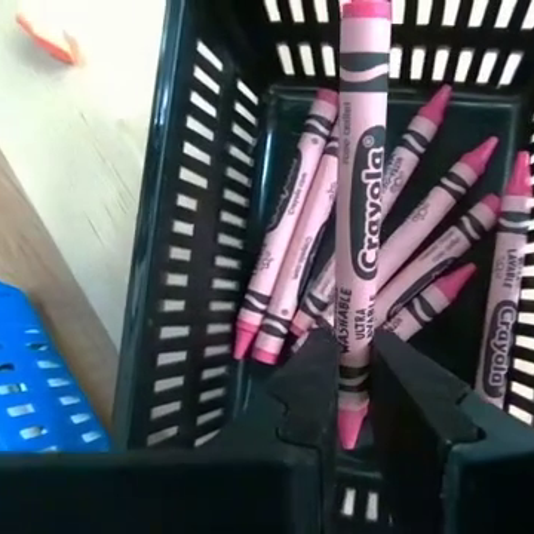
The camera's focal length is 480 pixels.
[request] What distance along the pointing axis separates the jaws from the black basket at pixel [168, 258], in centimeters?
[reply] 2.0 centimeters
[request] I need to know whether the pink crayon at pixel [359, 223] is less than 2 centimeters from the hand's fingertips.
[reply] nope
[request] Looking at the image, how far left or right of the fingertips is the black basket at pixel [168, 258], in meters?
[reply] left 0.048 meters
